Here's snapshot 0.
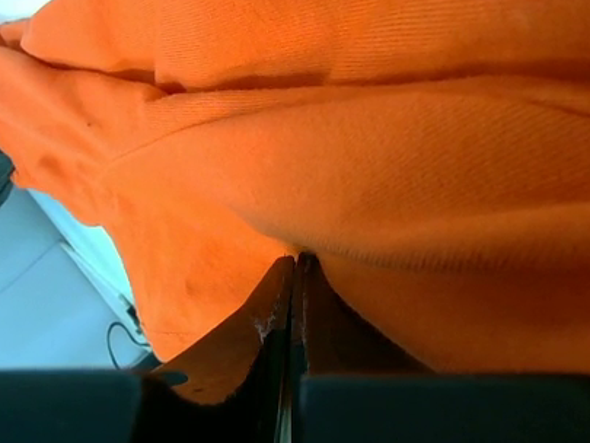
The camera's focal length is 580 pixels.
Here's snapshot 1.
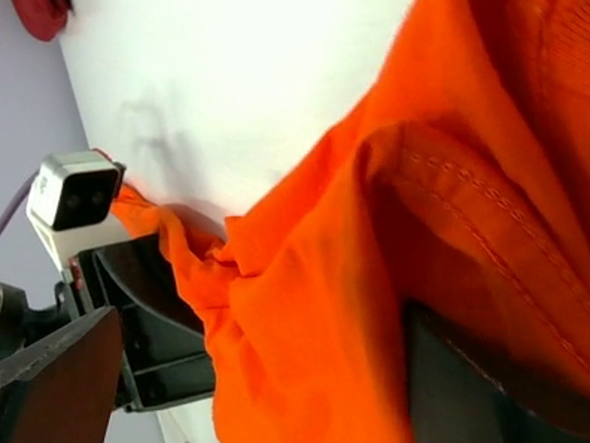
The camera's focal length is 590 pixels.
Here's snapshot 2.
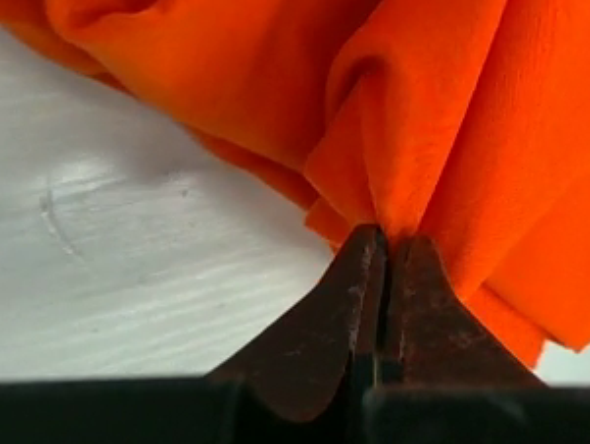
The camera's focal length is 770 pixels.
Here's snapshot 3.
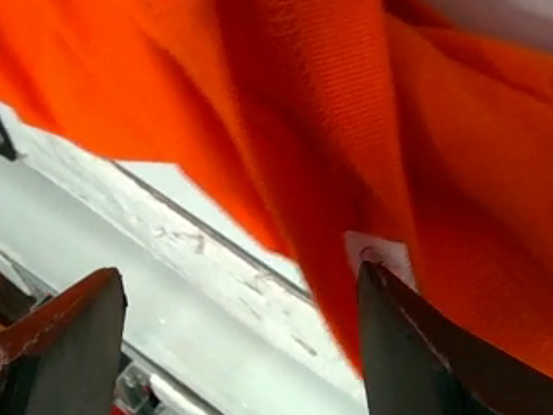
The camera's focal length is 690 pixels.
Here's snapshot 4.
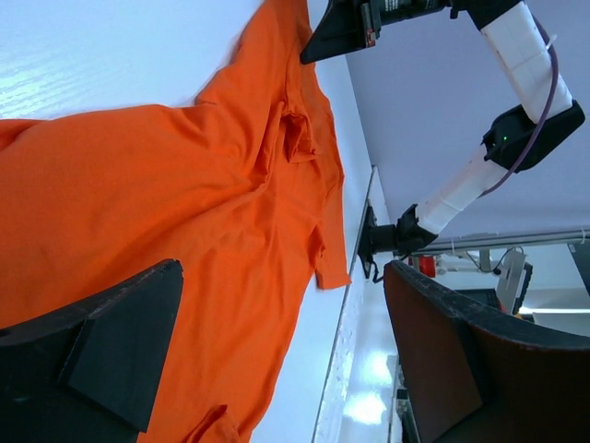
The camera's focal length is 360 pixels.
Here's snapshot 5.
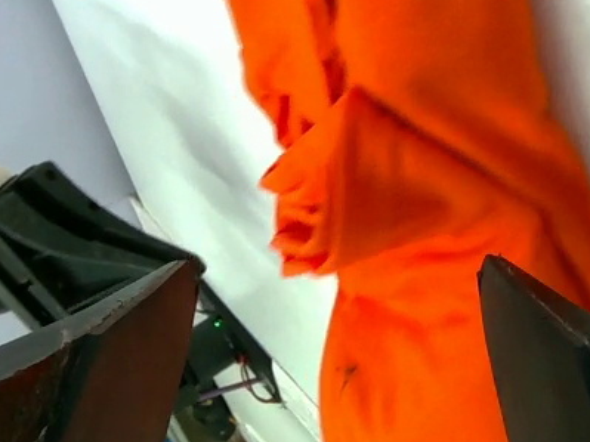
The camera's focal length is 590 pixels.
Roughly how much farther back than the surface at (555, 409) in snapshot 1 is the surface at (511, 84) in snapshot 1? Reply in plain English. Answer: The range offset of the surface at (511, 84) in snapshot 1 beyond the surface at (555, 409) in snapshot 1 is 0.030 m.
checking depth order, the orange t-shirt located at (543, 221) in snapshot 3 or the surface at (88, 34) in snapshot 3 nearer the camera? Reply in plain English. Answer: Comparing the orange t-shirt located at (543, 221) in snapshot 3 with the surface at (88, 34) in snapshot 3, the nearer to the camera is the orange t-shirt located at (543, 221) in snapshot 3.
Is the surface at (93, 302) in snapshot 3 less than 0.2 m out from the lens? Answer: Yes.
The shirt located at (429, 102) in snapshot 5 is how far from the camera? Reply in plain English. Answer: Measured from the camera, the shirt located at (429, 102) in snapshot 5 is 0.150 m away.
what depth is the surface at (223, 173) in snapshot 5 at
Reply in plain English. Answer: The distance from the camera to the surface at (223, 173) in snapshot 5 is 0.436 m.
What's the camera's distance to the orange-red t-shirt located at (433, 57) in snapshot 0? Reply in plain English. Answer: The distance between the lens and the orange-red t-shirt located at (433, 57) in snapshot 0 is 0.082 m.
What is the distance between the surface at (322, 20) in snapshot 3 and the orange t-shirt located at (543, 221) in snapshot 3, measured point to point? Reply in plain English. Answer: A string stretched from the surface at (322, 20) in snapshot 3 to the orange t-shirt located at (543, 221) in snapshot 3 would measure 0.062 m.
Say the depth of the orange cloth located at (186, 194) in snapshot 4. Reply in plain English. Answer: The image puts the orange cloth located at (186, 194) in snapshot 4 at a depth of 0.257 m.
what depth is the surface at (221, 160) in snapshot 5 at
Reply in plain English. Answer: The surface at (221, 160) in snapshot 5 sits 0.426 m from the camera.
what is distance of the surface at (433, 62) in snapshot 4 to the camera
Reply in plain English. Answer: The depth of the surface at (433, 62) in snapshot 4 is 0.855 m.
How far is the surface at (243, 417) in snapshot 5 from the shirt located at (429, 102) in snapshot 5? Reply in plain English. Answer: Measured point to point, the surface at (243, 417) in snapshot 5 and the shirt located at (429, 102) in snapshot 5 are 1.028 m apart.
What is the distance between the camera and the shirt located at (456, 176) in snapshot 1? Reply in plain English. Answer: The distance from the camera to the shirt located at (456, 176) in snapshot 1 is 0.112 m.
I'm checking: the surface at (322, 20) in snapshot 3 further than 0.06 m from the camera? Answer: Yes.
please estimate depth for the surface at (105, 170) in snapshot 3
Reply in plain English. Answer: From where the picture was taken, the surface at (105, 170) in snapshot 3 is about 0.383 m away.
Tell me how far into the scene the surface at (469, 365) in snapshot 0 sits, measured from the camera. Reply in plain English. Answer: As far as I can tell, the surface at (469, 365) in snapshot 0 is 0.099 m from the camera.
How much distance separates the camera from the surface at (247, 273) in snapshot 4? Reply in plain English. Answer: The scene depth at the surface at (247, 273) in snapshot 4 is 0.341 m.
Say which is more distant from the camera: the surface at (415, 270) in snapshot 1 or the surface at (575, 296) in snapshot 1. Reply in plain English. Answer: Looking at the surface at (415, 270) in snapshot 1 and the surface at (575, 296) in snapshot 1, the one further back is the surface at (415, 270) in snapshot 1.
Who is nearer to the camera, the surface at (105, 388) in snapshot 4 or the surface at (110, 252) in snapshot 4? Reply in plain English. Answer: Of the surface at (105, 388) in snapshot 4 and the surface at (110, 252) in snapshot 4, the one in front from the camera's view is the surface at (105, 388) in snapshot 4.
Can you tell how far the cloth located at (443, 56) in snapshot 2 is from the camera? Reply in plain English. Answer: From where the picture was taken, the cloth located at (443, 56) in snapshot 2 is about 0.149 m away.
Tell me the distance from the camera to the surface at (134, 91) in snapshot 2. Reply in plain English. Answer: The surface at (134, 91) in snapshot 2 has a depth from the camera of 0.166 m.
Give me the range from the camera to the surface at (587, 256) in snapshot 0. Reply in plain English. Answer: The estimated depth of the surface at (587, 256) in snapshot 0 from the camera is 0.073 m.
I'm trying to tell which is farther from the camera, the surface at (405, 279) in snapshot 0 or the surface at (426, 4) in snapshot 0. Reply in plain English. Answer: Of the surface at (405, 279) in snapshot 0 and the surface at (426, 4) in snapshot 0, the one with the larger depth is the surface at (405, 279) in snapshot 0.
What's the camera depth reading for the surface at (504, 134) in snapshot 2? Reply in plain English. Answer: Seen from the camera, the surface at (504, 134) in snapshot 2 lies at a depth of 0.150 m.
